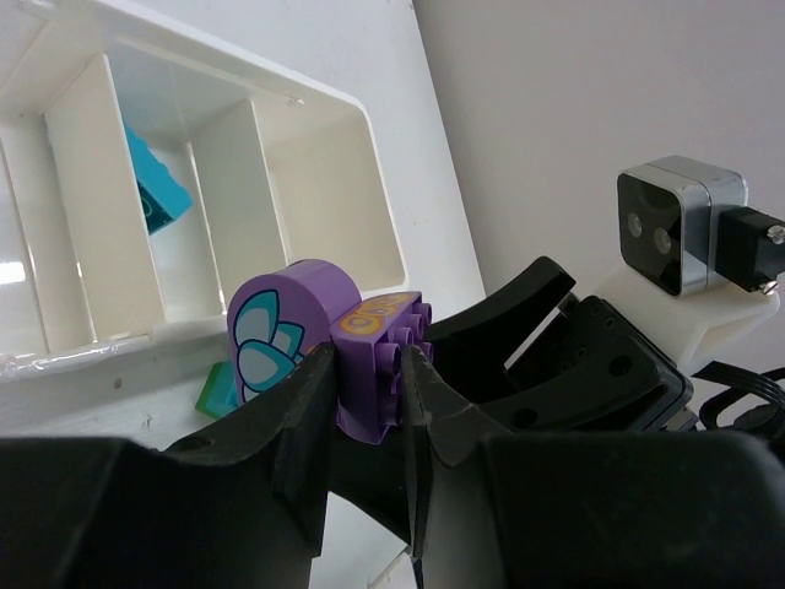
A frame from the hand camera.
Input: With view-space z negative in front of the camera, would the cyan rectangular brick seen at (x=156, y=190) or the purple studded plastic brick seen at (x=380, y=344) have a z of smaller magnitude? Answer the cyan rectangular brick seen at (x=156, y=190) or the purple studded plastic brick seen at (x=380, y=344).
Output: the purple studded plastic brick
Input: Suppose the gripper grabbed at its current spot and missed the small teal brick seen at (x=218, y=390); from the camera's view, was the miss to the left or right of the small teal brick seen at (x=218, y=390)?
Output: right
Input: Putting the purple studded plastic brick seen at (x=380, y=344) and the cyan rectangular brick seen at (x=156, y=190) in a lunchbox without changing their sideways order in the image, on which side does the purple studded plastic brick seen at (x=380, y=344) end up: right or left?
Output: right
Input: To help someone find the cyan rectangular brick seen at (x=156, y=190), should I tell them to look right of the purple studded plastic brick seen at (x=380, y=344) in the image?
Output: no
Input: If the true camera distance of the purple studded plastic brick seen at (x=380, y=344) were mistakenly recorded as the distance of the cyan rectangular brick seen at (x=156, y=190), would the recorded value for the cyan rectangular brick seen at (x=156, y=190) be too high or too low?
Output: too low
